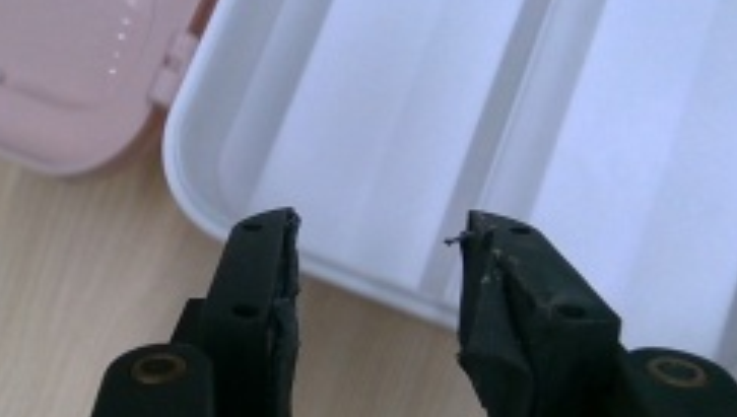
Taking depth into account, point column 123, row 193 and point column 677, row 336 are twenty-three centimetres apart.
By my estimate, point column 689, row 400 is seven centimetres from the camera.
Of point column 714, row 31 and point column 123, row 193, the more remote from the camera is point column 123, row 193.
From where the picture was taken, point column 257, row 171 is about nineteen centimetres away.
